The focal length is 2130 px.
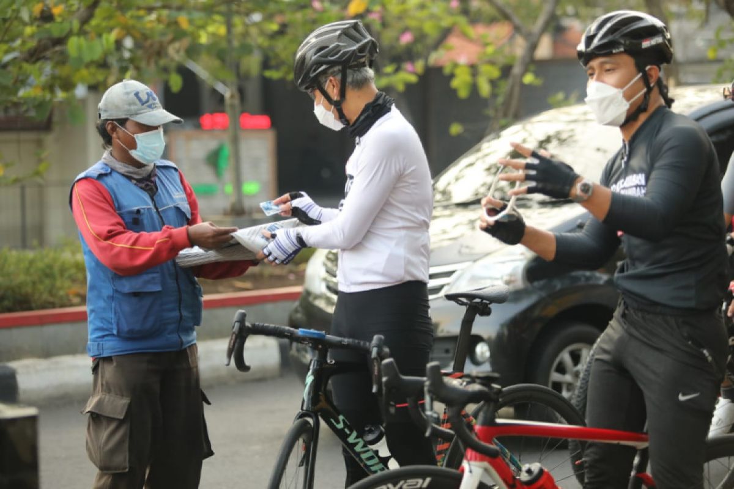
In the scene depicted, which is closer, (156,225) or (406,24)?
(156,225)

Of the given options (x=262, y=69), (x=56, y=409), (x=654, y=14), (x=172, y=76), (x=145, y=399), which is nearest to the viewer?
(x=145, y=399)

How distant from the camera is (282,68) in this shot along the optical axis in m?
20.9

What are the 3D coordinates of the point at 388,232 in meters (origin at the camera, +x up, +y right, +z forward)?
(0.04, 0.08, 7.66)

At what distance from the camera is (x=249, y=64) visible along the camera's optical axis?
31.8 meters

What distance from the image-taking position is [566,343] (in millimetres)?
12039

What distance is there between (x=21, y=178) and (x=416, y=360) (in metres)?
10.7

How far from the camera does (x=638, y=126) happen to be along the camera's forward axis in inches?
258

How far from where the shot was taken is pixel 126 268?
744 centimetres

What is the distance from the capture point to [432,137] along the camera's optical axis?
4212cm

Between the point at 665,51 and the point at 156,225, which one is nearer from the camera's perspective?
the point at 665,51

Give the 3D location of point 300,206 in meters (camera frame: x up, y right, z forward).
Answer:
(0.15, -0.26, 8.42)

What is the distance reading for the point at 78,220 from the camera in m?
7.66

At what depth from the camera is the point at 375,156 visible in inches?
294

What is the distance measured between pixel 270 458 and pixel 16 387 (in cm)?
587

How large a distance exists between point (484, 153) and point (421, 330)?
22.5 ft

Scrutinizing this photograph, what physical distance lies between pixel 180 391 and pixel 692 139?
258cm

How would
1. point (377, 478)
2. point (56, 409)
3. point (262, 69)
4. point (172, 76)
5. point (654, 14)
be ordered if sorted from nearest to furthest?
point (377, 478)
point (56, 409)
point (172, 76)
point (654, 14)
point (262, 69)

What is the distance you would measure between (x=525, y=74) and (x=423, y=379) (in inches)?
727

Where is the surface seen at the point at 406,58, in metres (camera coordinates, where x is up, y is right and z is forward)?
(3.57, 0.76, 40.87)

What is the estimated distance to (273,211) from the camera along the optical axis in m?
8.30

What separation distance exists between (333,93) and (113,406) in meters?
1.38
